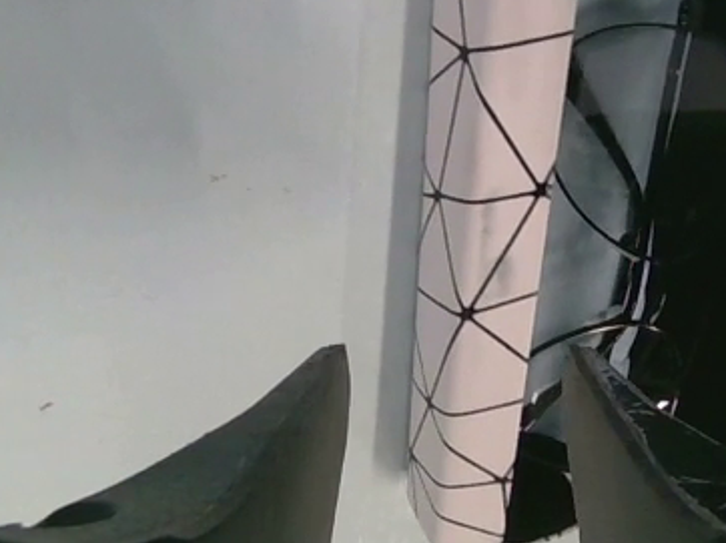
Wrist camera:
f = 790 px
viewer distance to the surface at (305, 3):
17.2 cm
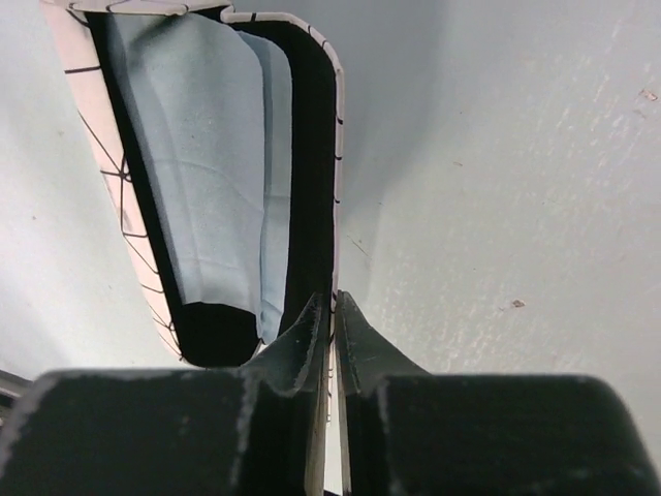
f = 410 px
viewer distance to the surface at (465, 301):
17.1 cm
